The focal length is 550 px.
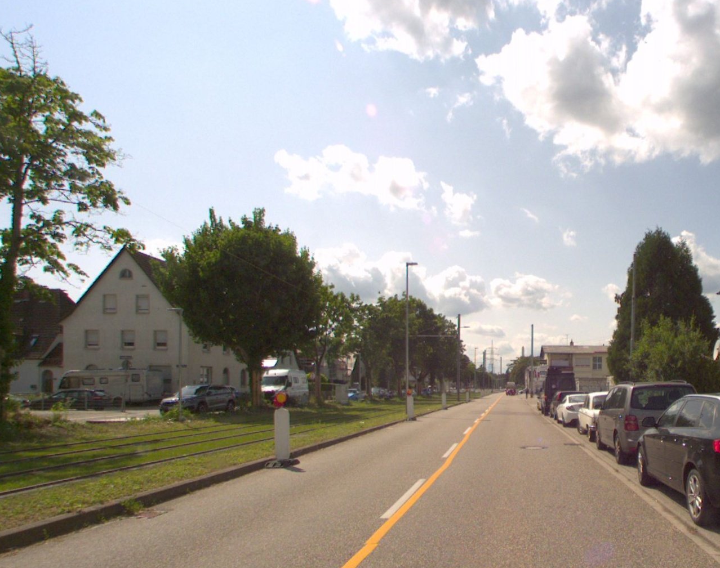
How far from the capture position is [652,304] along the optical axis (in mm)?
35707

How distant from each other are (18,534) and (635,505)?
6245 mm

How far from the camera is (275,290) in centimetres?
3496

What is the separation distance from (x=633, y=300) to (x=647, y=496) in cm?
3242

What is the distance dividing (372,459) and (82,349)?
148 ft

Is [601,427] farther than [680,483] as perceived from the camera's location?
Yes

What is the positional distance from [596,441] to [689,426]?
7.65 metres

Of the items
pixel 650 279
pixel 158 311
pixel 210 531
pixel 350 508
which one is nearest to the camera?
pixel 210 531

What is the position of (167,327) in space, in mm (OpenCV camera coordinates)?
(-14713, 3911, 50365)

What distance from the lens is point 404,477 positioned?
9546 millimetres

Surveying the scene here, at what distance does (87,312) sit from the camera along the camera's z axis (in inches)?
2059

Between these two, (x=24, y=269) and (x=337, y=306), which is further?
(x=337, y=306)

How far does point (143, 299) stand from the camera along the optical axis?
51.5 meters

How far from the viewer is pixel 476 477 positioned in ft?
29.5

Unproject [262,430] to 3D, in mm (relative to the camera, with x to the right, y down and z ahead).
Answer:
(-3492, 5485, 21731)

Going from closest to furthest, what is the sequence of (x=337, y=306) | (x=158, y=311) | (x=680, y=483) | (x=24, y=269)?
(x=680, y=483)
(x=24, y=269)
(x=337, y=306)
(x=158, y=311)

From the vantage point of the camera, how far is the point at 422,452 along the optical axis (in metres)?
13.0

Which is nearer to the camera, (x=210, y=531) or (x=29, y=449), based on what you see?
(x=29, y=449)

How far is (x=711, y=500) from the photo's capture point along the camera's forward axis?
459 centimetres

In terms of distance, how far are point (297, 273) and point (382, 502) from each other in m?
27.1

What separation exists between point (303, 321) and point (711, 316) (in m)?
29.5

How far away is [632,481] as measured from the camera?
766 centimetres

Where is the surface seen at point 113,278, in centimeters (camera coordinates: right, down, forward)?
(-1887, 16, 5223)
